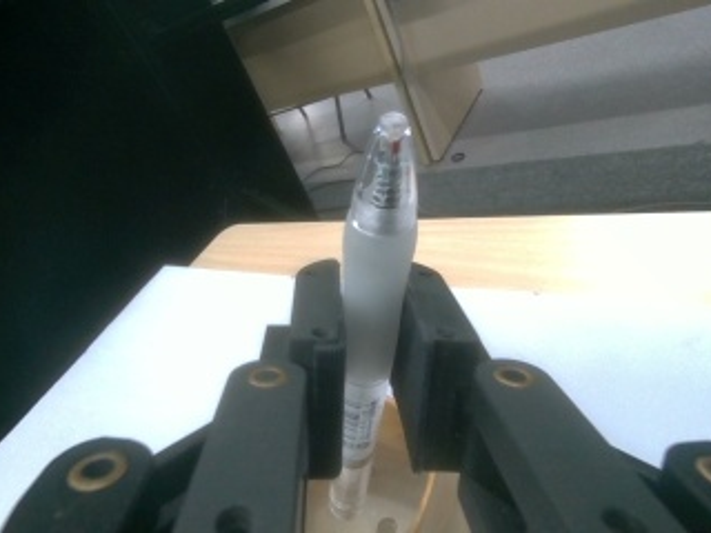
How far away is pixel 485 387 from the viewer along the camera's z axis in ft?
0.226

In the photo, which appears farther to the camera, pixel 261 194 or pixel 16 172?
pixel 261 194

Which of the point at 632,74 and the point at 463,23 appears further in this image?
the point at 632,74

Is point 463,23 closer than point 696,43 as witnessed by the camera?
Yes

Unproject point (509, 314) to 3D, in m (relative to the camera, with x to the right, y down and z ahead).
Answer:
(0.092, 0.029, 0.297)

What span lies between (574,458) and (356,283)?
4.2 cm

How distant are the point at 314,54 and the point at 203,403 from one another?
163.2 centimetres

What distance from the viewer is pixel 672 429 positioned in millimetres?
216

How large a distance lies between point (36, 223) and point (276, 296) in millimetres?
896

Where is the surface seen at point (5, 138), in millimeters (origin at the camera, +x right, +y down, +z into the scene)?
(-749, -274, 976)

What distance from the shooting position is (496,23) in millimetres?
1473

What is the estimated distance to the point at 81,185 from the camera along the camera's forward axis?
1092mm

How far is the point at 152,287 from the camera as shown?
0.504 m

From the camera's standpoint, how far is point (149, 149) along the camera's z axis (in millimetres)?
1229

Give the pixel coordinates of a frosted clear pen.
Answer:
(374, 289)

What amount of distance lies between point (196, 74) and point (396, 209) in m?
1.299

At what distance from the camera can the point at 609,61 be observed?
185.2 centimetres

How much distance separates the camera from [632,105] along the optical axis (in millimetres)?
1582
